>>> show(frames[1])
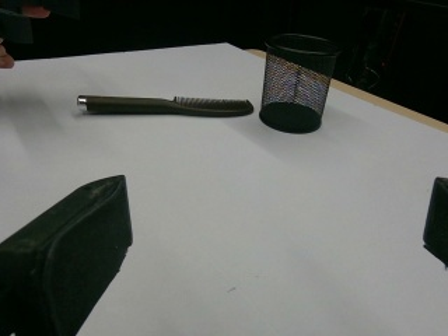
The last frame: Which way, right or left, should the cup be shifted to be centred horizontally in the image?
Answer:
left
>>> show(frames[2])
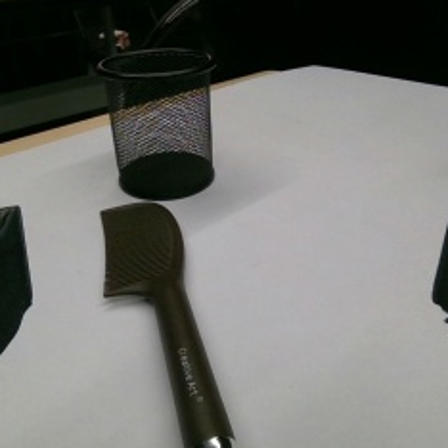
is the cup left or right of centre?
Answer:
left
